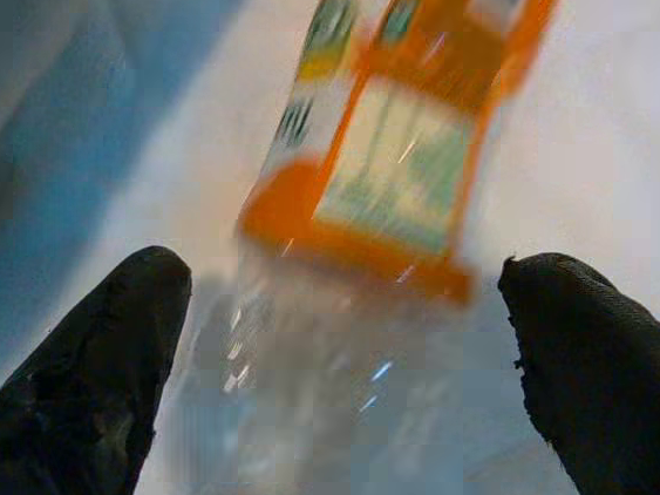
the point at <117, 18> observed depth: 14.1 cm
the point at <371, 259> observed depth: 9.4 cm
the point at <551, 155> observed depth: 13.6 cm
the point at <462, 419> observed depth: 11.6 cm
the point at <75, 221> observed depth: 12.9 cm
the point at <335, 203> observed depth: 9.8 cm
